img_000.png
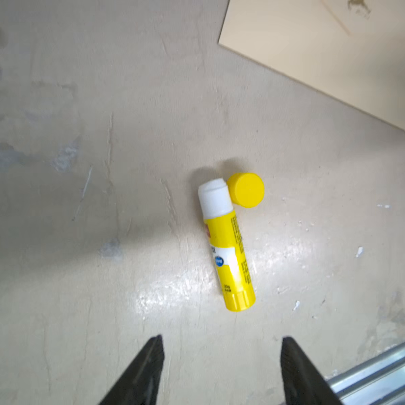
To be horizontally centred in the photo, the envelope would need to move left.
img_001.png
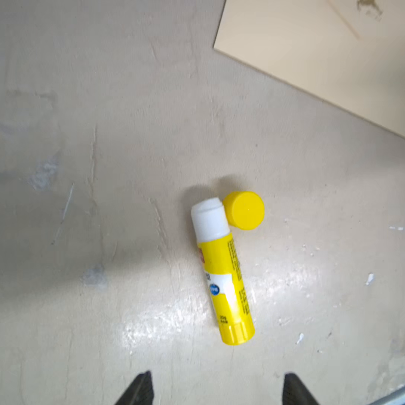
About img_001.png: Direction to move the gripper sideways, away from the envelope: left.
